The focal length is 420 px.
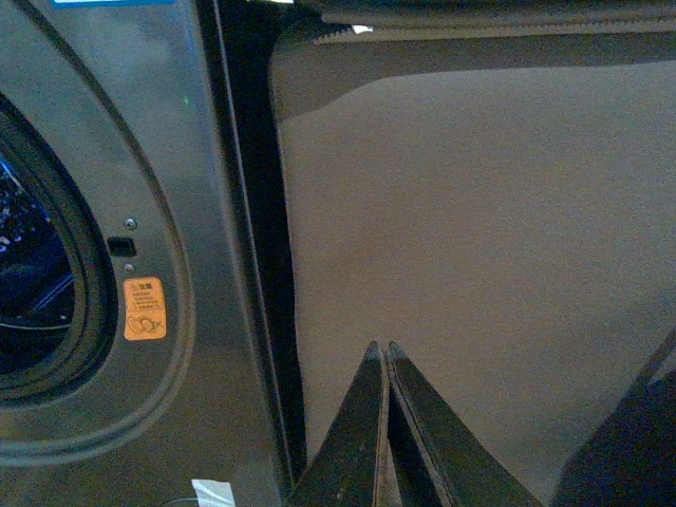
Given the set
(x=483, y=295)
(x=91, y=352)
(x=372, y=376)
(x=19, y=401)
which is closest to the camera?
(x=372, y=376)

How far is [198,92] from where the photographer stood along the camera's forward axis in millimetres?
242

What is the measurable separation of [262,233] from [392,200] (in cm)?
10.5

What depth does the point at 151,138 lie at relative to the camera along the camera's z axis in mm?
256

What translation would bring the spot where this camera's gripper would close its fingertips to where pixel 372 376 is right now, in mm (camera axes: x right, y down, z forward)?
(-1, 1, -16)

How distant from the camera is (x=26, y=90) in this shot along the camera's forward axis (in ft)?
0.80

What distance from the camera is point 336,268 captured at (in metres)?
0.31

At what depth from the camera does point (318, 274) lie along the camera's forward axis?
1.027ft

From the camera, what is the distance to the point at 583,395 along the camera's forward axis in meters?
0.34

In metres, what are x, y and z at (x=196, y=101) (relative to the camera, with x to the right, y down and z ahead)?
(-0.082, -0.091, 0.244)

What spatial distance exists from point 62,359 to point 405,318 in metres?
0.30

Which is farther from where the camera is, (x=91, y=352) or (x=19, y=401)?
(x=19, y=401)

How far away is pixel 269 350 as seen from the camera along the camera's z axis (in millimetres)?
358

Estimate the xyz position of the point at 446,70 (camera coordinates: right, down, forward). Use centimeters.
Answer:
(6.1, -10.6, 23.6)

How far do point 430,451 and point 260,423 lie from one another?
1.123 ft

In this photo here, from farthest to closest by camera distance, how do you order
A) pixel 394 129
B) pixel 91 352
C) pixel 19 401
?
1. pixel 19 401
2. pixel 91 352
3. pixel 394 129

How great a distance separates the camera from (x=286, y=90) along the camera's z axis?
0.25m

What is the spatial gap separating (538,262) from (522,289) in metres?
0.02

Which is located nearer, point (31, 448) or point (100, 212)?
point (100, 212)

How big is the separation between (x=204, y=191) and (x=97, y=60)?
0.301 ft

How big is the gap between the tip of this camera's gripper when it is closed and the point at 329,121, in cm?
19.0

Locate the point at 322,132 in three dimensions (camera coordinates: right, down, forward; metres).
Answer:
(-0.010, -0.078, 0.261)

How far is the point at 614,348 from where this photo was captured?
0.32 m

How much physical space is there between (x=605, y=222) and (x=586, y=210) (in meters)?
0.02

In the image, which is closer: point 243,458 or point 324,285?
point 324,285

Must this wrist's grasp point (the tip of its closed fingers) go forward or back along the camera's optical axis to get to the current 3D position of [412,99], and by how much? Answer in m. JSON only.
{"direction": "forward", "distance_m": 0.145}

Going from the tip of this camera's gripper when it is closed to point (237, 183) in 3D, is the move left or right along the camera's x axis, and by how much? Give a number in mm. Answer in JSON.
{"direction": "left", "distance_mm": 76}
